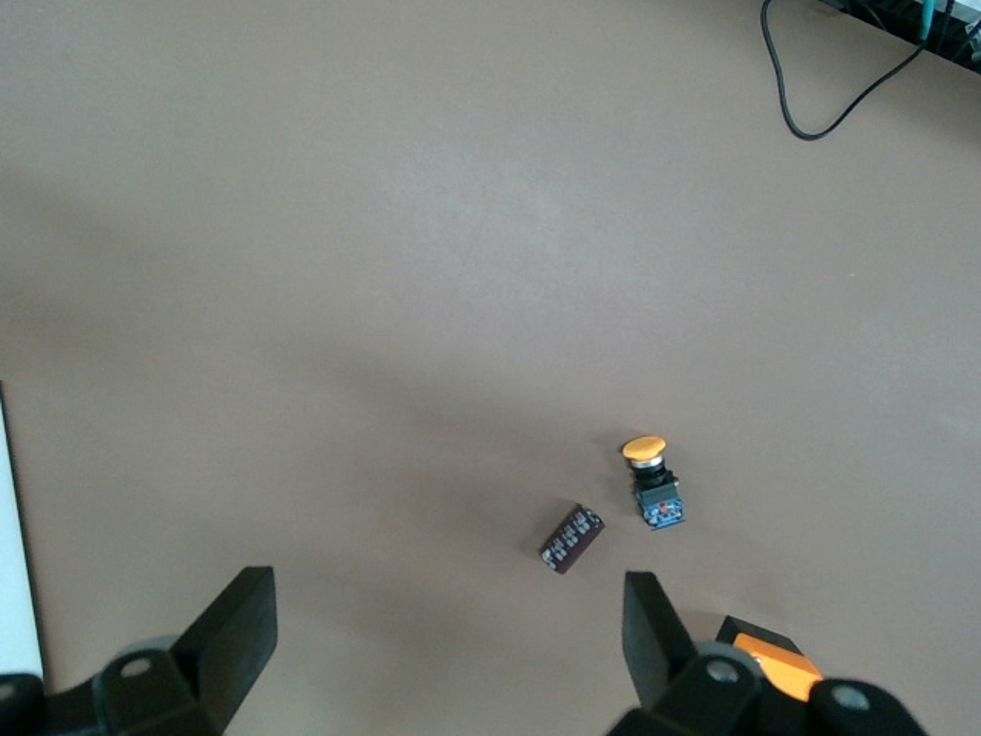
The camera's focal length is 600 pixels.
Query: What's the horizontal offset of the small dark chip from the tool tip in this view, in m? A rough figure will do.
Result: right by 0.09 m
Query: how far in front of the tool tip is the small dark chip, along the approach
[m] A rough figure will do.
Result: roughly 0.37 m
